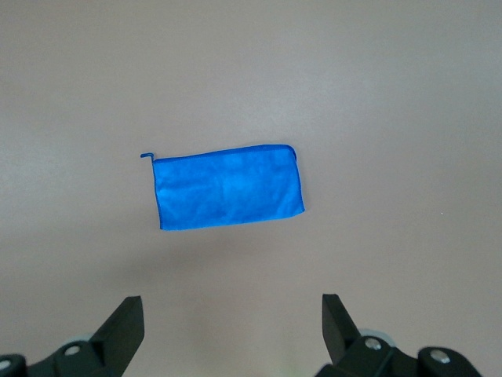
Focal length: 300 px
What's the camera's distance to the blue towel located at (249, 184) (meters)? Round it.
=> 0.63 meters
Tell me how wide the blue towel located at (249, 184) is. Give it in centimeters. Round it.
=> 15 centimeters
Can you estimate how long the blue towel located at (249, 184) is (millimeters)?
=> 294 millimeters
